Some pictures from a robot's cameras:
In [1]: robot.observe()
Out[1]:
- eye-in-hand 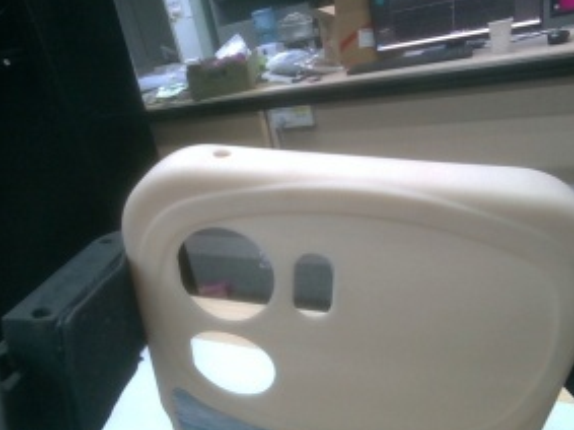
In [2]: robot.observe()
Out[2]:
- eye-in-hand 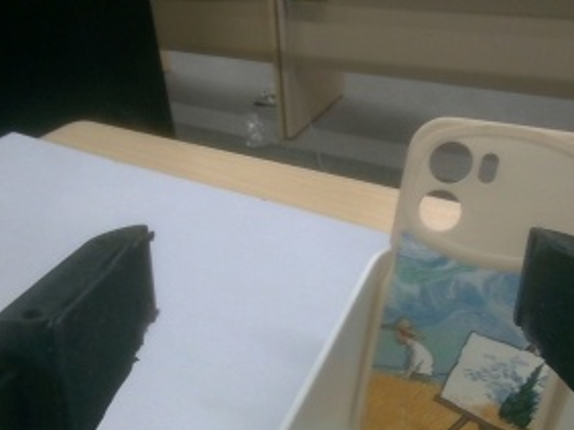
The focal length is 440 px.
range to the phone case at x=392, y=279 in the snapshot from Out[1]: 0.07 m
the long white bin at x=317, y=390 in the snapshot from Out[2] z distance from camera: 0.17 m
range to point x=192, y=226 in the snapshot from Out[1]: 0.08 m
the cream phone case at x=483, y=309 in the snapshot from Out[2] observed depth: 0.19 m
